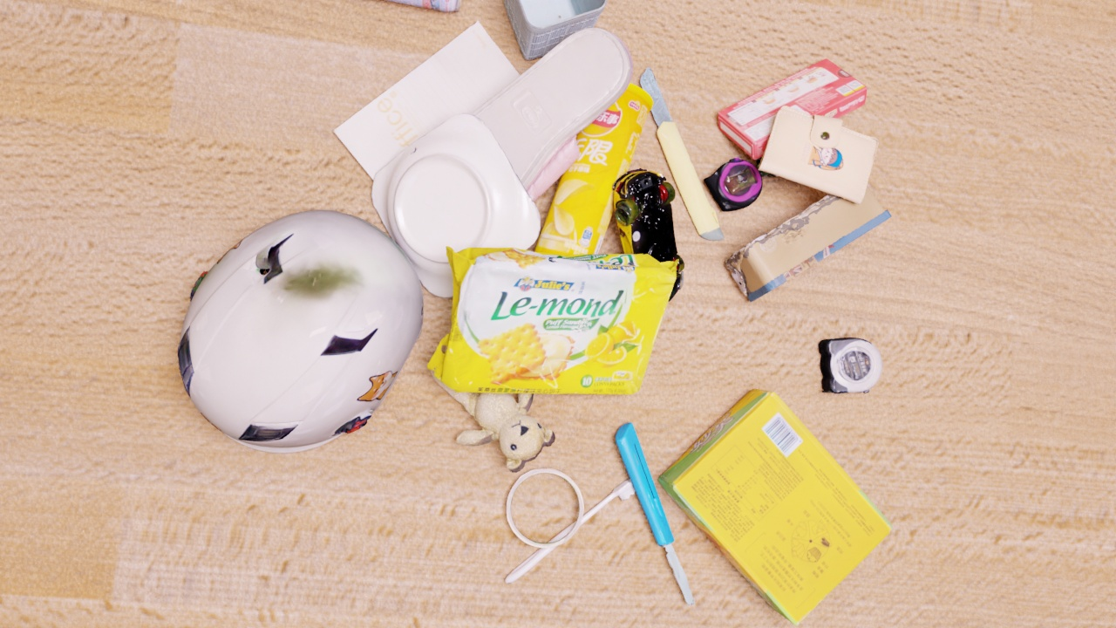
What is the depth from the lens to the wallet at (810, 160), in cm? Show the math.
Edge pixels: (769, 135), (871, 170)
True size across the line of sight ≈ 11.7 cm
Size in the image = √((871 - 769)² + (170 - 135)²) = 108 px
Focal length ≈ 800 px
Depth = focal length × true size / size in the image = 800 × 11.7 / 108 = 86.7 cm
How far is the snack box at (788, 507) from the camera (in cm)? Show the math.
Edge pixels: (707, 429), (843, 578)
True size across the line of sight ≈ 22.5 cm
Size in the image = √((843 - 707)² + (578 - 429)²) = 202 px
Depth = focal length × true size / size in the image = 800 × 22.5 / 202 = 89.1 cm
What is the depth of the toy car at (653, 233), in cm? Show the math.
Edge pixels: (655, 173), (671, 298)
True size across the line of sight ≈ 13.9 cm
Size in the image = √((671 - 655)² + (298 - 173)²) = 126 px
Depth = focal length × true size / size in the image = 800 × 13.9 / 126 = 88.3 cm
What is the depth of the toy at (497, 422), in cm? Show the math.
Edge pixels: (440, 383), (554, 438)
True size across the line of sight ≈ 13.8 cm
Size in the image = √((554 - 440)² + (438 - 383)²) = 127 px
Depth = focal length × true size / size in the image = 800 × 13.8 / 127 = 86.9 cm
